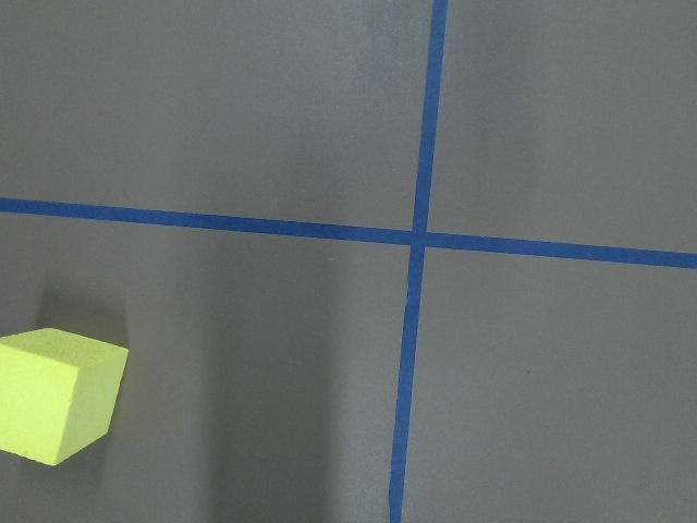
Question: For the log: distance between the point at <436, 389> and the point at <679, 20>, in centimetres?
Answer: 29.6cm.

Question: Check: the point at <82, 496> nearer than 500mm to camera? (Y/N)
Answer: Y.

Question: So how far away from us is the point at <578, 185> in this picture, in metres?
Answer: 0.337m.

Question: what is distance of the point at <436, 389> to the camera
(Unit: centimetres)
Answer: 34.3cm.

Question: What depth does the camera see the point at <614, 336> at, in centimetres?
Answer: 33.5cm.

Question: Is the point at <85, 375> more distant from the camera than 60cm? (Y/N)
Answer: N.

